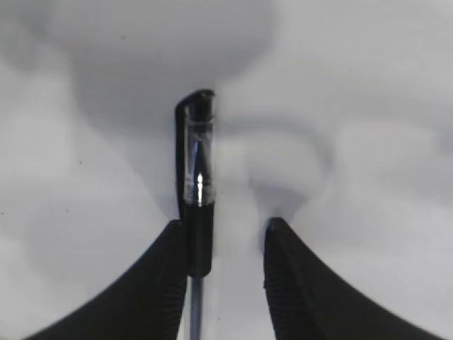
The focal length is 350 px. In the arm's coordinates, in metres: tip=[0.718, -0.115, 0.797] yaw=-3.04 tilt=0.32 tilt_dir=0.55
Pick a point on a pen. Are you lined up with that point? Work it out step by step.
Pen: at (199, 163)
Spot straight below the gripper: (224, 229)
Error right in the image ~ -0.006 m
Error up in the image ~ 0.029 m
Image right, in the arm's axes = (cos(yaw), sin(yaw)) = (cos(-3.04), sin(-3.04)) = (-0.995, -0.101)
Image up, in the arm's axes = (-sin(yaw), cos(yaw)) = (0.101, -0.995)
Move = error right * image right + error up * image up = -0.006 * (-0.995, -0.101) + 0.029 * (0.101, -0.995) = (0.009, -0.028) m
New position = tip + move = (0.718, -0.115) + (0.009, -0.028) = (0.727, -0.143) m
Length of the move = sqrt(0.009**2 + (-0.028)**2) = 0.029 m
Lined up (within 0.02 m)? 0.029 >= 0.02, so no
